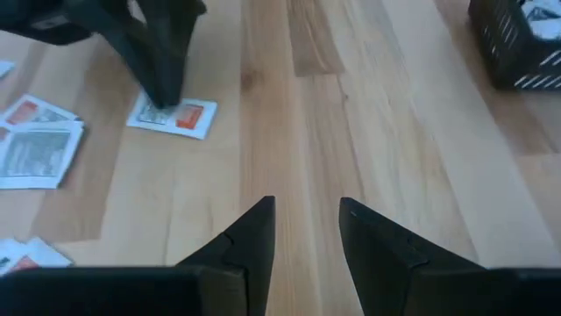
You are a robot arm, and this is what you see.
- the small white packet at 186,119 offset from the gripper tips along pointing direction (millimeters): 108
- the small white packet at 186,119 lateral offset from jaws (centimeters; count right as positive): -8.0
